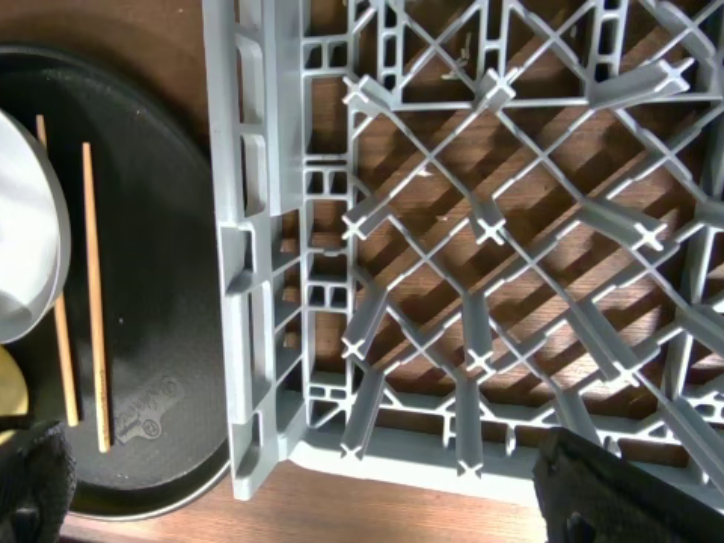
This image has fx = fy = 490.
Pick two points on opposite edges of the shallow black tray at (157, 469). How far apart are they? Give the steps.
True size ≈ 32.8 cm
Edges: (24, 46), (203, 492)
Size in the image = √((203 − 24)² + (492 − 46)²) = 481 px
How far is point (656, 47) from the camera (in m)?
0.23
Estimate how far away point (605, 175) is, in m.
0.26
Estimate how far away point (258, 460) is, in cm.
25.4
